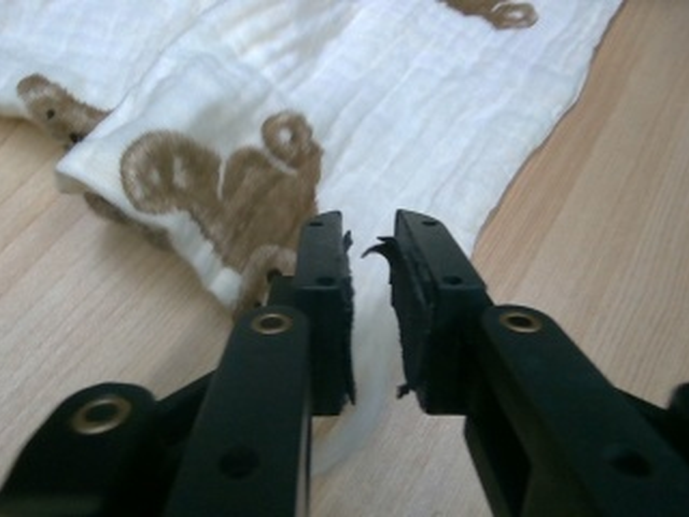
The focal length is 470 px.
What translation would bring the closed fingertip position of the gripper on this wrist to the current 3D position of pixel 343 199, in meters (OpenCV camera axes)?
(-0.008, -0.022, 0.050)

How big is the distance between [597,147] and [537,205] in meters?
0.047

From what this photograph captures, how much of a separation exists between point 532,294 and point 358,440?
7.9 centimetres

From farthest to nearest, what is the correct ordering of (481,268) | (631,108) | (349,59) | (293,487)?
(631,108) → (349,59) → (481,268) → (293,487)

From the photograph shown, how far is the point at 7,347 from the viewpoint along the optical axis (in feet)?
0.401

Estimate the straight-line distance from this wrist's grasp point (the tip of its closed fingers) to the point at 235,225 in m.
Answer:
0.048

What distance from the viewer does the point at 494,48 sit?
0.210 metres

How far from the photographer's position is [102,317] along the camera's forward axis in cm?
13.0

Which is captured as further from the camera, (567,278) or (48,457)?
(567,278)

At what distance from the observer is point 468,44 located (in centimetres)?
20.8

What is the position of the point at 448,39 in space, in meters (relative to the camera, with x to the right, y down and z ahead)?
(0.046, -0.097, 0.206)

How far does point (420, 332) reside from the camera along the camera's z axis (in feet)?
0.277

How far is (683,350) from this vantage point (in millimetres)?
165

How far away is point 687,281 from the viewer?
17.8cm

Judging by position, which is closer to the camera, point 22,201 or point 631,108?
point 22,201

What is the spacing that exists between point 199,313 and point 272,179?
48mm

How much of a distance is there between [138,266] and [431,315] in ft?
0.315

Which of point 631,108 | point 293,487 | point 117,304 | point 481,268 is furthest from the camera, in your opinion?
point 631,108

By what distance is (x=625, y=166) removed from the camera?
0.196 metres

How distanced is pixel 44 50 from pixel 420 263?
0.159 m

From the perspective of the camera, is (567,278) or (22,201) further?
(567,278)

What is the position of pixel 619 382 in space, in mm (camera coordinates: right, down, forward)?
(90, 41, 154)

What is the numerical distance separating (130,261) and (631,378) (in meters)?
0.165

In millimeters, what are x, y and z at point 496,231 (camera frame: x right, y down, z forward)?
(55, -10, 169)

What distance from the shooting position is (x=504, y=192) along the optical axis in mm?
178

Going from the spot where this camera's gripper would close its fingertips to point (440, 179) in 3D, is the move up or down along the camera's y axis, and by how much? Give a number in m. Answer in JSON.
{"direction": "up", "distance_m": 0.031}

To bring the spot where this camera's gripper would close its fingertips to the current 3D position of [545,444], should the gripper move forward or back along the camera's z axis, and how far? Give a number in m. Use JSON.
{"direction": "back", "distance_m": 0.057}
